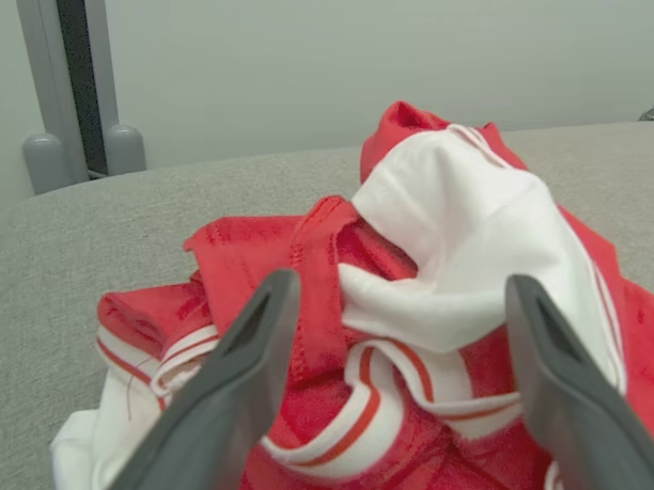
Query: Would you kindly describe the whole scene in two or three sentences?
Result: A crumpled red and white piece of fabric with striped trim lies on a grey textured surface. Two dark gripper fingers reach in from the bottom of the view. Behind the surface is a plain pale panel, with grey upright parts at the left.
Query: What's the camera's distance to pixel (24, 299)? (in m) Leave out the unit.
Result: 0.286
Query: Give me the range from the camera to the clothing seen at (462, 243). (in m) Leave out the unit.
Result: 0.140
Query: quick q: pixel (150, 303) under 0.1 m from the cam? Answer yes or no.
Result: no
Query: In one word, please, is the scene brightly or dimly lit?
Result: Brightly
Query: I want the one farther from the camera, pixel (242, 143) or pixel (351, 305).
Result: pixel (242, 143)
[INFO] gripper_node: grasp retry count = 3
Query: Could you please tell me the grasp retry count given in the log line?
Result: The count is 3.
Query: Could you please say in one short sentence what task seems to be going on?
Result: The gripper seems to be about to pick up or handle a crumpled garment.
